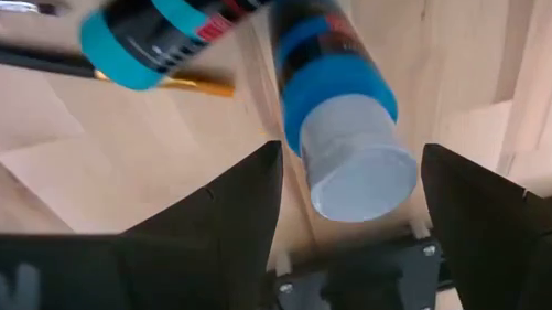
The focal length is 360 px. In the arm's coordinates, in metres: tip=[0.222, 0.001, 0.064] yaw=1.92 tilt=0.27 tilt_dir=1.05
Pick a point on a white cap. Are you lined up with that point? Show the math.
White cap: at (361, 168)
Going straight down, the gripper lands at: (318, 70)
Gap right in the image ~ -0.006 m (measured parallel to the ground, though from here the point appears right of the landing spot)
Gap up in the image ~ 0.024 m (measured parallel to the ground, though from here the point appears below the landing spot)
Image right, in the arm's axes = (cos(yaw), sin(yaw)) = (cos(1.92), sin(1.92)) = (-0.342, 0.940)
Image up, in the arm's axes = (-sin(yaw), cos(yaw)) = (-0.940, -0.342)
Move = gap right * image right + gap up * image up = -0.006 * (-0.342, 0.940) + 0.024 * (-0.940, -0.342) = (-0.021, -0.014) m
New position = tip + move = (0.222, 0.001) + (-0.021, -0.014) = (0.201, -0.013) m
Length of the move = sqrt((-0.021)**2 + (-0.014)**2) = 0.025 m
Lined up (within 0.02 m)? 0.025 >= 0.02, so no
